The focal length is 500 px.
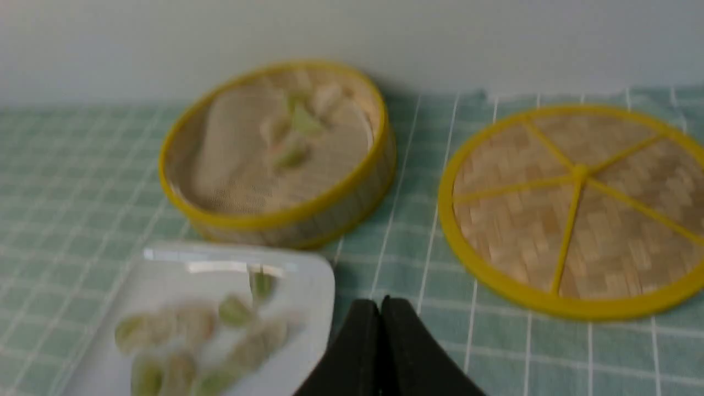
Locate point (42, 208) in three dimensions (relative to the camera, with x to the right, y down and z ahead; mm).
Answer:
(-437, 2, 683)

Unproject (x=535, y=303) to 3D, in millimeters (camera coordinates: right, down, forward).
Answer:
(144, 81, 417)

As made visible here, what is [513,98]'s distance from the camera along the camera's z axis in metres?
0.590

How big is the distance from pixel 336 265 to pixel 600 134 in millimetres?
293

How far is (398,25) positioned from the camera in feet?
1.810

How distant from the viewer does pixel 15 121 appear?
2.755 ft

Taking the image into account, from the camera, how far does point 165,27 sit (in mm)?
624

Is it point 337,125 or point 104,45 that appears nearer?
point 337,125

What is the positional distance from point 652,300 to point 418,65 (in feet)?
1.155

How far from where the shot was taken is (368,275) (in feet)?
1.595

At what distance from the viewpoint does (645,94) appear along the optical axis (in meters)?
0.545

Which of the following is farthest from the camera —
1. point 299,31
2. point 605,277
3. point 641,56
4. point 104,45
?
point 104,45

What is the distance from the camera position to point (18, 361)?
537mm

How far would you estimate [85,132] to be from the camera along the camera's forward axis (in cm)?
76.6

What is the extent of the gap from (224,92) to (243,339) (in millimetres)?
317

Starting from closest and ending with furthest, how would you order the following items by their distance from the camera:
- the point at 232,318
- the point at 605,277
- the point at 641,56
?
1. the point at 605,277
2. the point at 232,318
3. the point at 641,56

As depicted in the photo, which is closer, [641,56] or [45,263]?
[641,56]

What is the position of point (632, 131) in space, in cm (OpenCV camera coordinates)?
(26.6, -7.4, 49.4)

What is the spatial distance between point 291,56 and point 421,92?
0.168 m

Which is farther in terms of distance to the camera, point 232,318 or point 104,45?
point 104,45

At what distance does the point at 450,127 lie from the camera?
1.906 feet

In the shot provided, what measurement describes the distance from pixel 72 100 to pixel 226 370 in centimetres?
58.7

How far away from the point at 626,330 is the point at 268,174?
0.382 metres
